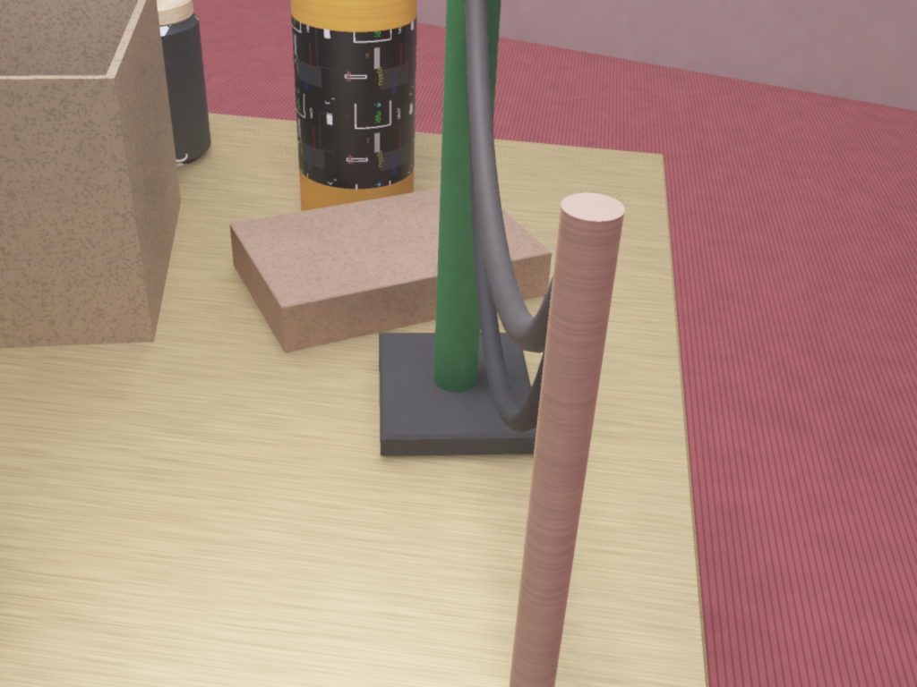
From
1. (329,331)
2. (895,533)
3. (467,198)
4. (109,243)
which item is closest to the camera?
(467,198)

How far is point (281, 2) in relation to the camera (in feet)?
13.061

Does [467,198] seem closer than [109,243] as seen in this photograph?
Yes

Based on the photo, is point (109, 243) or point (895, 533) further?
point (895, 533)

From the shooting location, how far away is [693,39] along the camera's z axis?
3.440 m

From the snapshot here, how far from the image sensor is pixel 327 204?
75.3 centimetres

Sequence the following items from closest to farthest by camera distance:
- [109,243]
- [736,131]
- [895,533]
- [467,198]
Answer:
[467,198] → [109,243] → [895,533] → [736,131]

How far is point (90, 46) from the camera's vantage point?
722 mm

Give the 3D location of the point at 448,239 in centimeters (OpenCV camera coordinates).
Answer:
(-0.5, -5.4, 53.0)

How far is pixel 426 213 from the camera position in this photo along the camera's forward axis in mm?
726

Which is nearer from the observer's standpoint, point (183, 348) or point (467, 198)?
point (467, 198)

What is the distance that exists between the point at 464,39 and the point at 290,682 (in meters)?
0.297

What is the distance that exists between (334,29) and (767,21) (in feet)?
9.752

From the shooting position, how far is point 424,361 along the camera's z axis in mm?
606

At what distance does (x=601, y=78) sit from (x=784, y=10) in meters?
0.617

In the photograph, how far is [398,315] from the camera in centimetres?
65.7

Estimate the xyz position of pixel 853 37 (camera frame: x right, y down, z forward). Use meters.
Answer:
(1.256, -0.975, 3.228)

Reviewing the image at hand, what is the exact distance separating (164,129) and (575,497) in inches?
22.02

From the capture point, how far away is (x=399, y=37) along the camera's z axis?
2.281ft

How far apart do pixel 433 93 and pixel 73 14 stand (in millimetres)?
2570

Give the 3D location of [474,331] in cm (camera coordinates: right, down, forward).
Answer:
(0.9, -0.7, 56.3)

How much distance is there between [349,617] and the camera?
1.514 ft

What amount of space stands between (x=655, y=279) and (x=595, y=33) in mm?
3046
